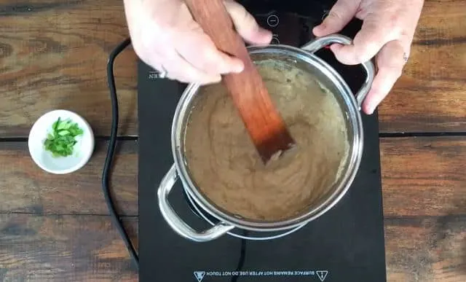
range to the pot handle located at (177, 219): 952 millimetres
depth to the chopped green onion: 1074 millimetres
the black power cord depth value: 1064 millimetres
